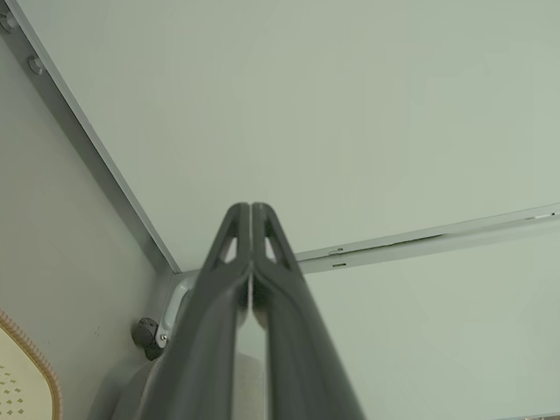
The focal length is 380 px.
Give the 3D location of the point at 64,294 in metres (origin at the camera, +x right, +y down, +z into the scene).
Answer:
(-0.394, 0.156, 0.657)

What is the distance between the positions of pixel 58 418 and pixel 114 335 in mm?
354

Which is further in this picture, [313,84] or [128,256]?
[128,256]

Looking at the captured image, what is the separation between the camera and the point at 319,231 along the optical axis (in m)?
0.874

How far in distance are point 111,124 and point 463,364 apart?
116.1 centimetres

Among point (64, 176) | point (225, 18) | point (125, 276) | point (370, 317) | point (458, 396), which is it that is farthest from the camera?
point (458, 396)

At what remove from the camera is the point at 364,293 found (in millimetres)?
993

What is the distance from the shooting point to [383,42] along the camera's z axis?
62.8 centimetres

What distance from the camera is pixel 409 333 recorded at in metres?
1.087

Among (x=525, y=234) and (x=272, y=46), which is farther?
(x=525, y=234)

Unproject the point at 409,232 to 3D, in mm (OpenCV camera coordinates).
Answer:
(287, 49, 877)

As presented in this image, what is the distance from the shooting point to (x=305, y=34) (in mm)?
616

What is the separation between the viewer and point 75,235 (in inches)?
28.16

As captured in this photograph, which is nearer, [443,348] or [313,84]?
[313,84]

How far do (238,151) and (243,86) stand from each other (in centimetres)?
13.3

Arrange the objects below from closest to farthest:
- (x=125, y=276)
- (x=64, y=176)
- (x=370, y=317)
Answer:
(x=64, y=176) < (x=125, y=276) < (x=370, y=317)

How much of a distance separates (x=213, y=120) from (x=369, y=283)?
1.843ft

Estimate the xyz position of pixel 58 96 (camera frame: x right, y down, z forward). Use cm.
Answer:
(-46.6, -24.1, 74.1)

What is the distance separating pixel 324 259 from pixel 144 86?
563mm

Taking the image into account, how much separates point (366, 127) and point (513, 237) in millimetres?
449

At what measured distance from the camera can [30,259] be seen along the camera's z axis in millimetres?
596

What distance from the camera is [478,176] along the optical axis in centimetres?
79.0

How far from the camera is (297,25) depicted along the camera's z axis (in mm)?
609
